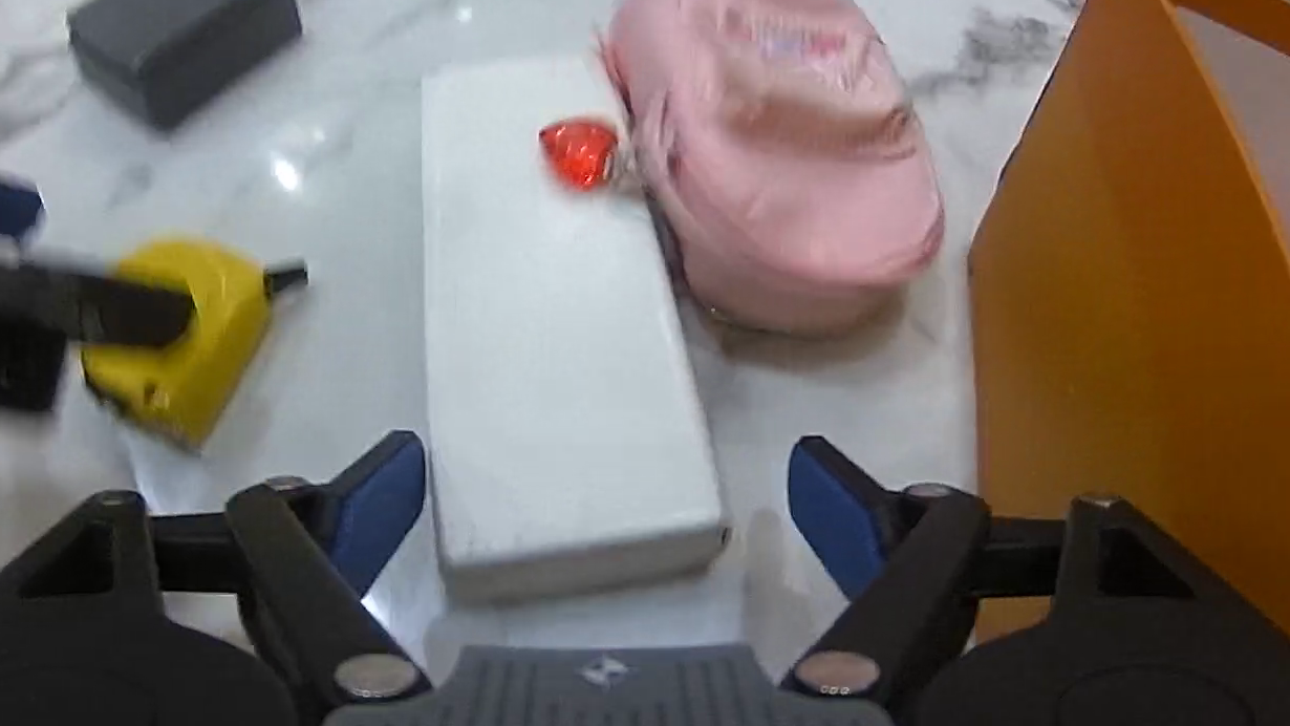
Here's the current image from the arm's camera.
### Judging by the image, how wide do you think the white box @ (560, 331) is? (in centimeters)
5.6

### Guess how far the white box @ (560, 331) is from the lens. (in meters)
0.169

